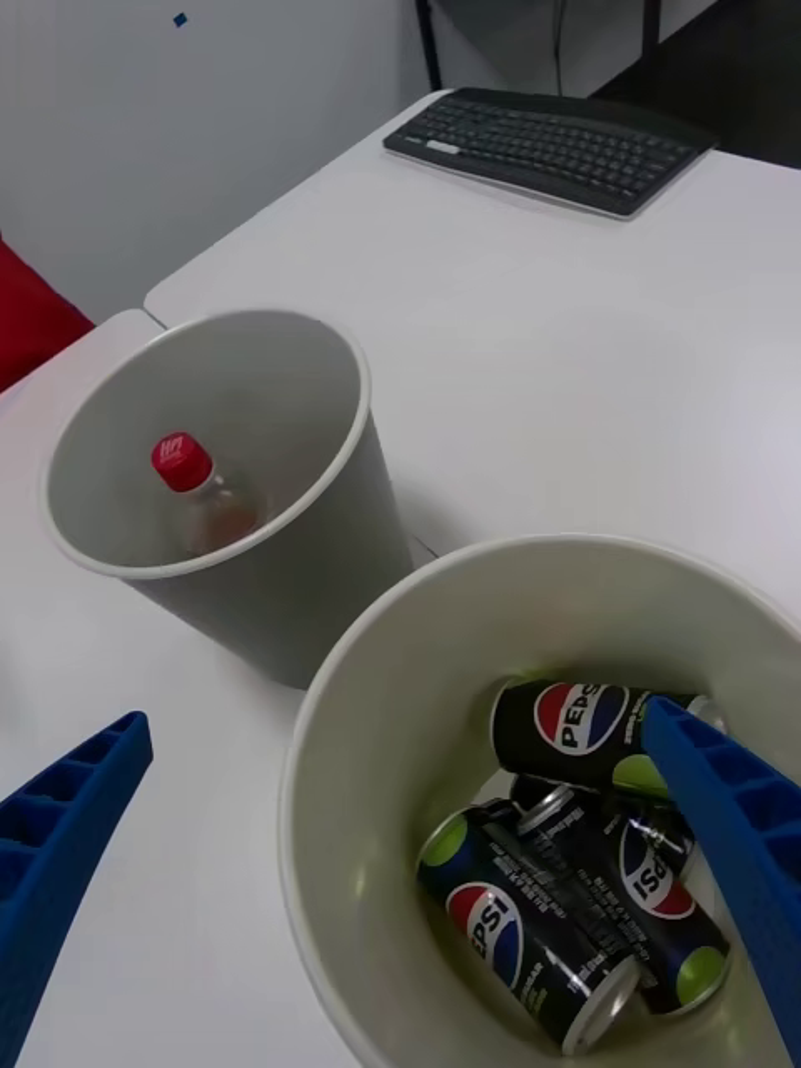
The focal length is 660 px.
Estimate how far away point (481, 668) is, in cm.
34.4
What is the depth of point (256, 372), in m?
0.464
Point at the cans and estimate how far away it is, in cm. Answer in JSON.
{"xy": [576, 721], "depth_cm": 31.6}
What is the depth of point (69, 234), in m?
1.634
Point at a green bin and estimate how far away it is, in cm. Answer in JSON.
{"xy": [342, 785], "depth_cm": 28.5}
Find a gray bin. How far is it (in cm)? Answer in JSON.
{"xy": [307, 559], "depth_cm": 36.3}
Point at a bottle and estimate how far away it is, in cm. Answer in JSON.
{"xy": [199, 493], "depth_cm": 41.5}
